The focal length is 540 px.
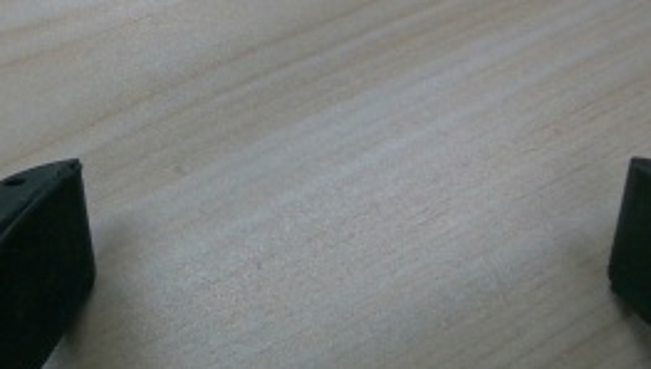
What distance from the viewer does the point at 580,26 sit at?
0.421 ft

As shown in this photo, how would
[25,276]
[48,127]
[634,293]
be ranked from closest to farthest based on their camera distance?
[25,276] < [634,293] < [48,127]

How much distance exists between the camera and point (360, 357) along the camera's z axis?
9.6 cm

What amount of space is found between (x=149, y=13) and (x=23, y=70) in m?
0.031

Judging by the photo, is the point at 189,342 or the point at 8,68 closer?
the point at 189,342

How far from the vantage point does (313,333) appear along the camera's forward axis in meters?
0.097

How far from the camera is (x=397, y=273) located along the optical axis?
4.02 inches

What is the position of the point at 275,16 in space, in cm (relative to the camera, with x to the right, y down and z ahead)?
(-1.2, -4.0, 12.5)

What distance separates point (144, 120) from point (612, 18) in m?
0.113

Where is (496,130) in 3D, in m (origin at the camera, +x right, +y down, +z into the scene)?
(0.036, -0.012, 0.115)

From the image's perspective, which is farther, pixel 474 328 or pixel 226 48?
pixel 226 48

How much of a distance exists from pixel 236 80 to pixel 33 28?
0.166 ft

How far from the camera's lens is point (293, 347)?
0.096 meters

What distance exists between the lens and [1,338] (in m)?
0.062

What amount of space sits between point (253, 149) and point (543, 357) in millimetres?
66

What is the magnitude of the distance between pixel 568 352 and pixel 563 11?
0.080 meters

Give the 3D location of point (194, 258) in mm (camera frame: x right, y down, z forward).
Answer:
(-25, 14, 101)

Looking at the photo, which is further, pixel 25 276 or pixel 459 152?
pixel 459 152

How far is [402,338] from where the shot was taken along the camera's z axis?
9.8cm

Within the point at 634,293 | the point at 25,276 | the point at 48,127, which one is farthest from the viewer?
the point at 48,127

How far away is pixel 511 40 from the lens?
0.412 feet

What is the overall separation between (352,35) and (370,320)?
0.210 ft

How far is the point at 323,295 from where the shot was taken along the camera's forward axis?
100 millimetres
